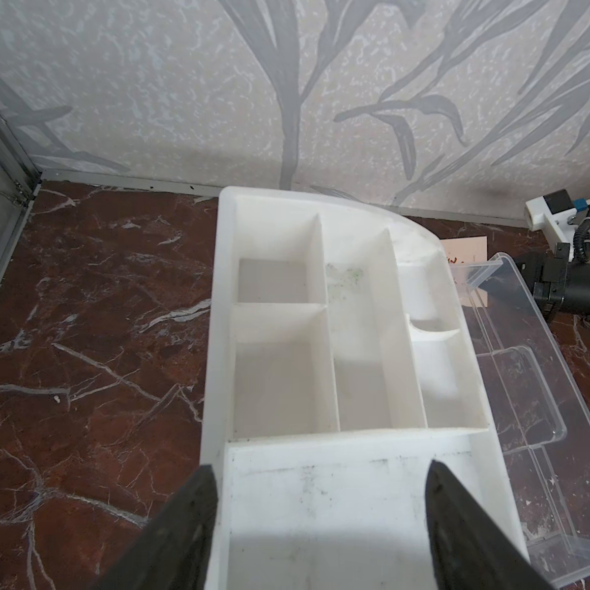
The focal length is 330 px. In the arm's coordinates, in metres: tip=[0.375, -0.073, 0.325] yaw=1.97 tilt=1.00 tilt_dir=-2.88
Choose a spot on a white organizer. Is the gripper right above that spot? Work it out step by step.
White organizer: at (330, 410)
Where the gripper would land: (281, 488)
Error right in the image: about 0.019 m
Error up in the image: about 0.031 m
Image right, in the arm's axes = (cos(yaw), sin(yaw)) = (cos(1.97), sin(1.97)) = (-0.389, 0.921)
Image up, in the arm's axes = (-sin(yaw), cos(yaw)) = (-0.921, -0.389)
Move = error right * image right + error up * image up = 0.019 * (-0.389, 0.921) + 0.031 * (-0.921, -0.389) = (-0.036, 0.005) m
Goal = tip + move = (0.375, -0.073) + (-0.036, 0.005) = (0.339, -0.068) m
Length of the move = sqrt((-0.036)^2 + 0.005^2) = 0.036 m
Lined up (within 0.02 m)? 0.036 >= 0.02, so no
